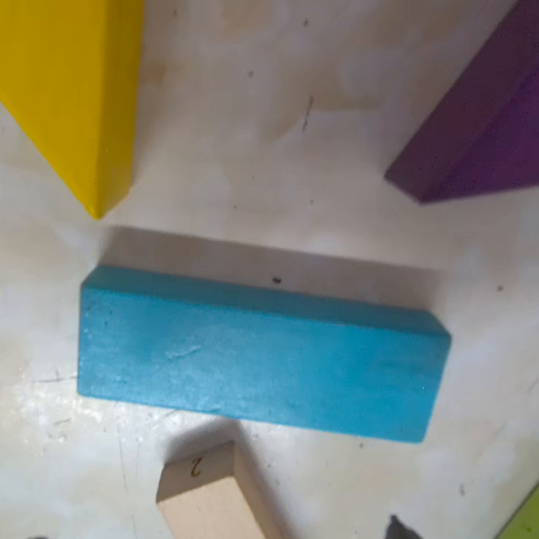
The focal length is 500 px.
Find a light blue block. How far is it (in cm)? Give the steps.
Location: (190, 344)
Edge pixels: (80, 329), (439, 380)
Span in the image = sqrt((439 - 80)^2 + (380 - 329)^2) = 363 px
True span: about 8.9 cm
Distance from the camera = focal length * true span / span in the image = 500 * 8.9 / 363 = 12.3 cm
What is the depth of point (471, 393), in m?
0.139
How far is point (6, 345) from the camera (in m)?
0.142
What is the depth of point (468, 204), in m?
0.122
